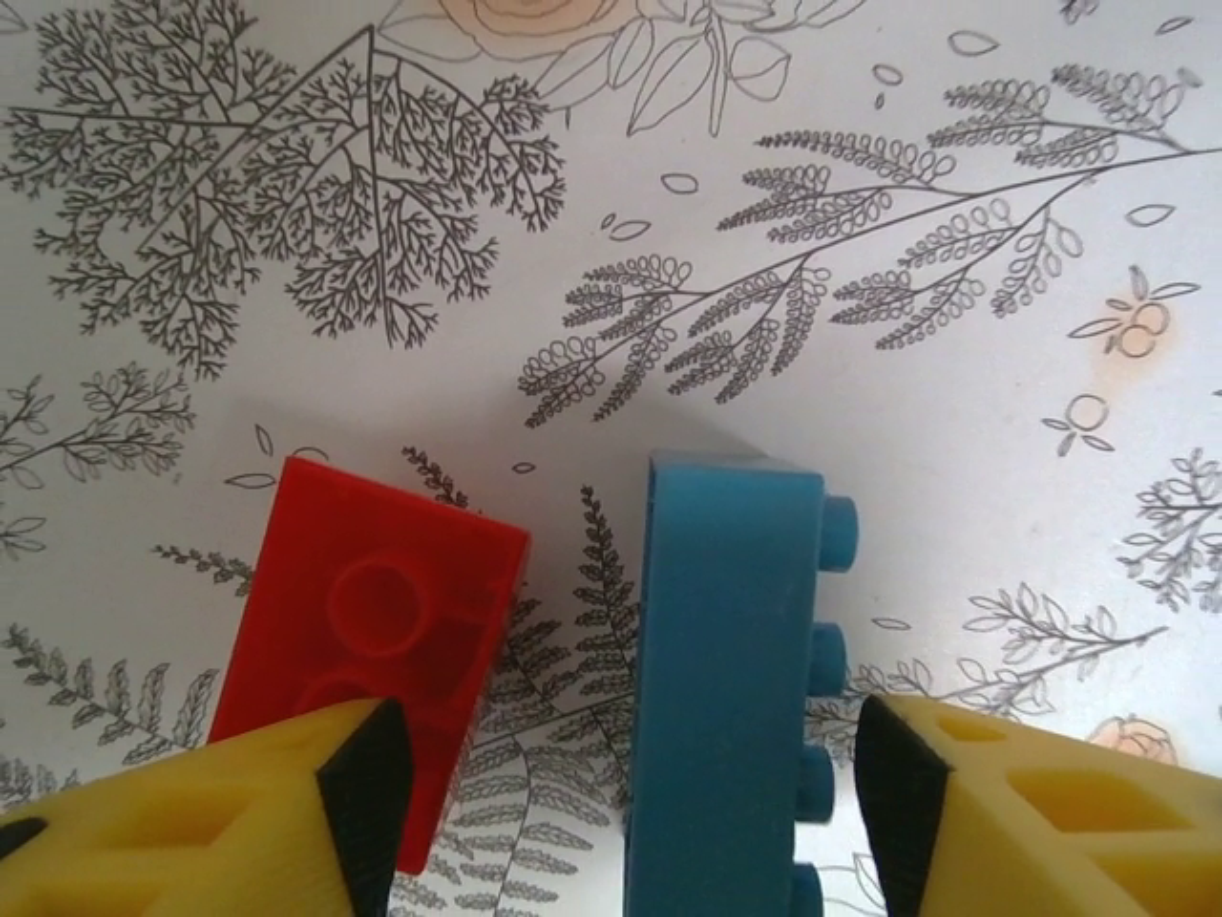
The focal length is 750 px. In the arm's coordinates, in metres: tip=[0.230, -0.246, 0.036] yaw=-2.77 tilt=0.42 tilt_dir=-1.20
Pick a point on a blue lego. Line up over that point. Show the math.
Blue lego: pixel (736, 669)
Spot straight below the gripper: (631, 732)
Offset right in the image ≈ 0.013 m
Offset up in the image ≈ 0.009 m
Image right, in the arm's axes = (cos(yaw), sin(yaw)) = (cos(-2.77), sin(-2.77)) = (-0.932, -0.363)
Image up, in the arm's axes = (-sin(yaw), cos(yaw)) = (0.363, -0.932)
Move = offset right * image right + offset up * image up = 0.013 * (-0.932, -0.363) + 0.009 * (0.363, -0.932) = (-0.009, -0.013) m
New position = tip + move = (0.230, -0.246) + (-0.009, -0.013) = (0.221, -0.259) m
Length of the move = sqrt((-0.009)^2 + (-0.013)^2) = 0.016 m
Lined up before the move (within 0.02 m)? 0.016 < 0.02, so yes
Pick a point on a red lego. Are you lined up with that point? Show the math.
Red lego: pixel (375, 629)
Spot straight below the gripper: (631, 732)
Offset right in the image ≈ -0.033 m
Offset up in the image ≈ 0.013 m
Image right, in the arm's axes = (cos(yaw), sin(yaw)) = (cos(-2.77), sin(-2.77)) = (-0.932, -0.363)
Image up, in the arm's axes = (-sin(yaw), cos(yaw)) = (0.363, -0.932)
Move = offset right * image right + offset up * image up = -0.033 * (-0.932, -0.363) + 0.013 * (0.363, -0.932) = (0.035, 0.000) m
New position = tip + move = (0.230, -0.246) + (0.035, 0.000) = (0.265, -0.246) m
Length of the move = sqrt(0.035^2 + 0.000^2) = 0.035 m
Lined up (within 0.02 m)? 0.035 >= 0.02, so no
